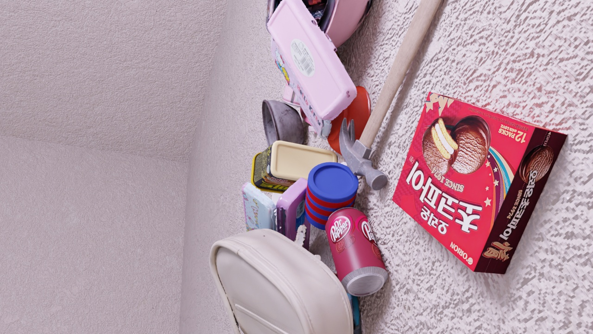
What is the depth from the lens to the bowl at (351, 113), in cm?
71.4
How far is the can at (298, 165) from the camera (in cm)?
77.0
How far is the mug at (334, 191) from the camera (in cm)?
66.0
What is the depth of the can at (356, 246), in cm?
58.4
